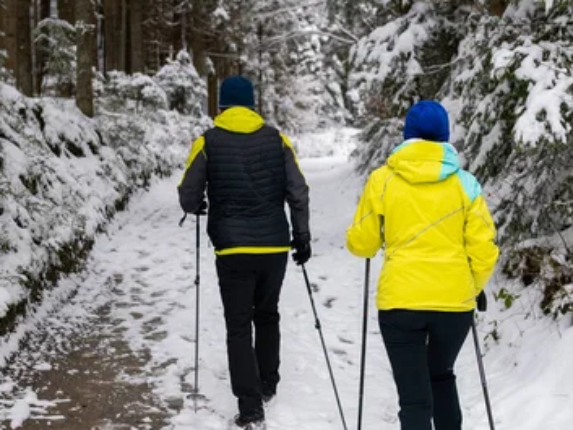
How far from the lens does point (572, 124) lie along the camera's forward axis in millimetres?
6522

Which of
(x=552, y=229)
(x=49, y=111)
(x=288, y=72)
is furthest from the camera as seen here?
(x=288, y=72)

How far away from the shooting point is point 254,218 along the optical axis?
5.48m

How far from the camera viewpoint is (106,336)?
7.48m

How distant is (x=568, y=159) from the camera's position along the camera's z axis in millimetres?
7061

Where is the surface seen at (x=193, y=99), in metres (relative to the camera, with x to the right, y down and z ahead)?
(-3.30, -4.12, 28.41)

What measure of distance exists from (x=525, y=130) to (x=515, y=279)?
2.31 m

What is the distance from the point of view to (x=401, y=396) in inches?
167

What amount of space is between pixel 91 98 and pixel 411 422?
1351 centimetres

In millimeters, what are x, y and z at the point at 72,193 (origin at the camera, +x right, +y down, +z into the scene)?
(-3038, -291, 11281)

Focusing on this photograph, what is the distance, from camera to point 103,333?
758cm

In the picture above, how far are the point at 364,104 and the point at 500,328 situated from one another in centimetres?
782

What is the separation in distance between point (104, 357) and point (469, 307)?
149 inches

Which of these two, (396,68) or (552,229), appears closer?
(552,229)

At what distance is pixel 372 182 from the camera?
174 inches

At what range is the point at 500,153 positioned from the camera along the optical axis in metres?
7.19

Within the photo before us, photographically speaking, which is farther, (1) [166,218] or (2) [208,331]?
(1) [166,218]

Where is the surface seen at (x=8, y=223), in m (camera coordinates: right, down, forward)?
(-2.87, 0.09, 8.25)

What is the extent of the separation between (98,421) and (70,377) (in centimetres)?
96

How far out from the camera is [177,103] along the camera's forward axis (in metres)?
28.1

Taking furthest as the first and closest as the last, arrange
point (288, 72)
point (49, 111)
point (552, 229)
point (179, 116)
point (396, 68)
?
point (288, 72) → point (179, 116) → point (49, 111) → point (396, 68) → point (552, 229)

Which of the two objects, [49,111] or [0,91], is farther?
[49,111]

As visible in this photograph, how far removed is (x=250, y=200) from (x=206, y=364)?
1986mm
